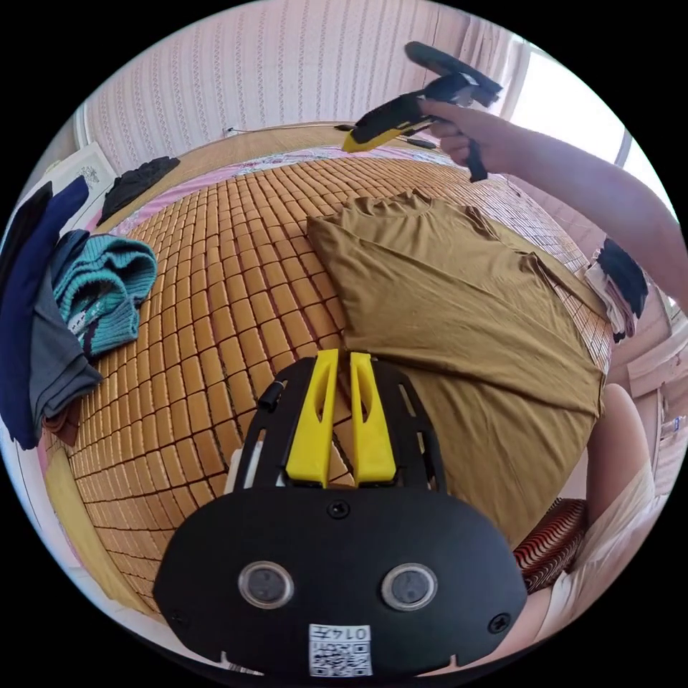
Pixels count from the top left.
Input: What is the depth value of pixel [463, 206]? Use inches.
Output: Approximately 14.3 inches.
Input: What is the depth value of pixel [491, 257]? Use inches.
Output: Approximately 11.5 inches.
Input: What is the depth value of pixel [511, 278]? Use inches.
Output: Approximately 10.3 inches.
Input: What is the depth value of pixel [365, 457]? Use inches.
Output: Approximately 2.5 inches.
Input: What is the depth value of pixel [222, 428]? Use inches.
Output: Approximately 6.0 inches.
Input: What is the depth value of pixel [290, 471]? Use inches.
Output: Approximately 2.3 inches.
